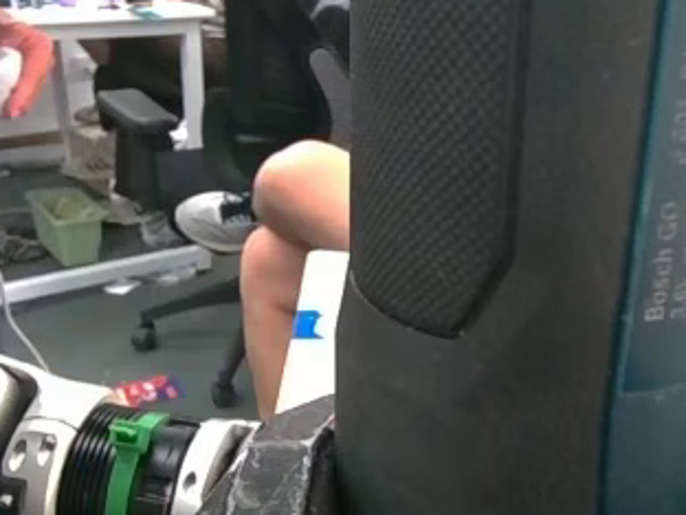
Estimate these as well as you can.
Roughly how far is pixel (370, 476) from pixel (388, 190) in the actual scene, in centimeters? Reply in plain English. Straight-line distance, pixel (370, 476) to pixel (388, 190): 2.5 cm.
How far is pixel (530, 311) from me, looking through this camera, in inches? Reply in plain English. Pixel (530, 311) has a depth from the camera of 2.3 in.
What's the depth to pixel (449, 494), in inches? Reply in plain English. In camera coordinates, pixel (449, 494) has a depth of 2.6 in.
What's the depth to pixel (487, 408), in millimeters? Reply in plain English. Pixel (487, 408) is at a depth of 62 mm.
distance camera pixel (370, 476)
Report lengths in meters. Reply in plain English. The z-distance from the camera to pixel (370, 476) is 0.072 m.
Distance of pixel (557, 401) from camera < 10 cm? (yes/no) yes
